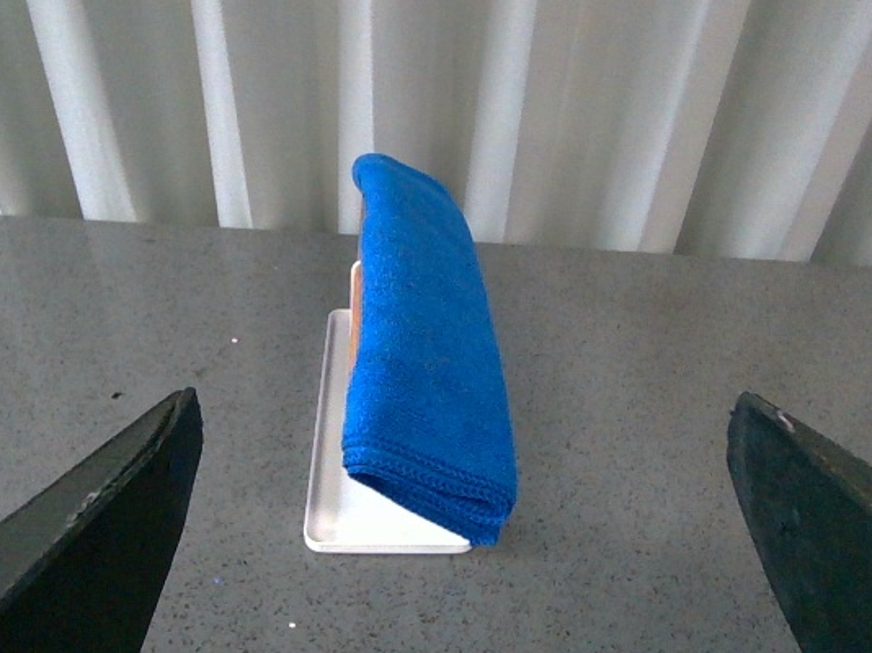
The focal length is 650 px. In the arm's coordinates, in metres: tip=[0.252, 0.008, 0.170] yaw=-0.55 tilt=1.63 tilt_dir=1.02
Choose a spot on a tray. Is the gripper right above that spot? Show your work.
Tray: pixel (327, 492)
Where the gripper would land: below the image
Error right in the image ≈ -0.048 m
Error up in the image ≈ 0.245 m
Image right, in the arm's axes = (cos(yaw), sin(yaw)) = (cos(-0.55), sin(-0.55)) = (0.853, -0.523)
Image up, in the arm's axes = (-sin(yaw), cos(yaw)) = (0.523, 0.853)
Move = error right * image right + error up * image up = -0.048 * (0.853, -0.523) + 0.245 * (0.523, 0.853) = (0.087, 0.234) m
Goal = tip + move = (0.252, 0.008) + (0.087, 0.234) = (0.339, 0.242) m
Distance to move = sqrt(0.087^2 + 0.234^2) = 0.250 m
Lined up (within 0.02 m)? 0.250 >= 0.02, so no
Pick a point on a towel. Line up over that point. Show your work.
Towel: pixel (425, 345)
Where the gripper would land: below the image
Error right in the image ≈ 0.010 m
Error up in the image ≈ 0.222 m
Image right, in the arm's axes = (cos(yaw), sin(yaw)) = (cos(-0.55), sin(-0.55)) = (0.853, -0.523)
Image up, in the arm's axes = (-sin(yaw), cos(yaw)) = (0.523, 0.853)
Move = error right * image right + error up * image up = 0.010 * (0.853, -0.523) + 0.222 * (0.523, 0.853) = (0.125, 0.184) m
Goal = tip + move = (0.252, 0.008) + (0.125, 0.184) = (0.377, 0.192) m
Distance to move = sqrt(0.125^2 + 0.184^2) = 0.222 m
Lined up already (within 0.02 m)? 0.222 >= 0.02, so no
